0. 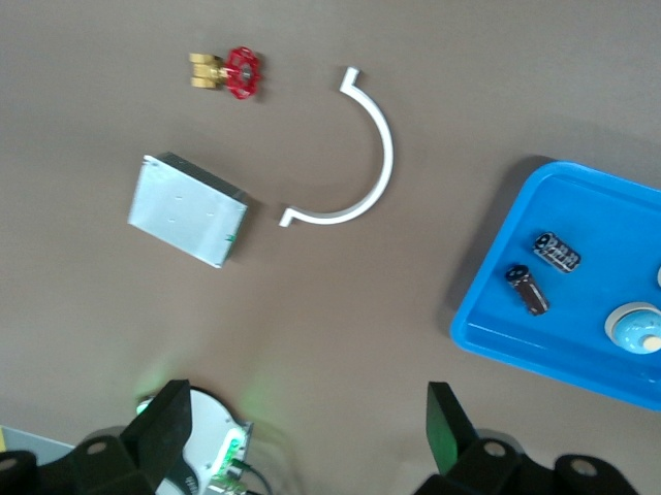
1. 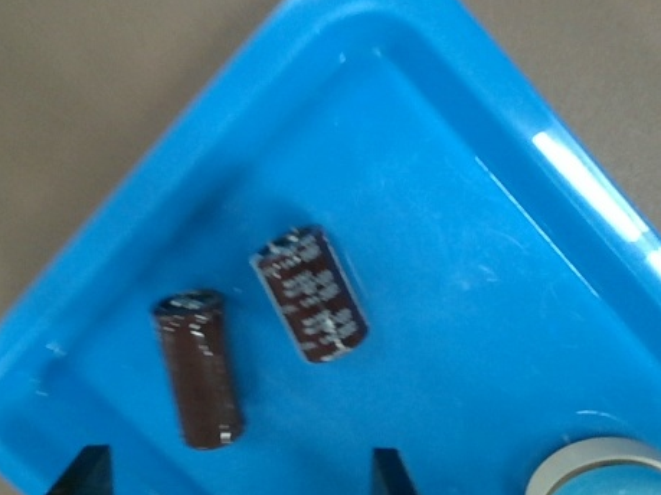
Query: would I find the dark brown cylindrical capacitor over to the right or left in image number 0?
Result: right
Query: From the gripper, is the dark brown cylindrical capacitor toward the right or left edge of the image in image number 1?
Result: left
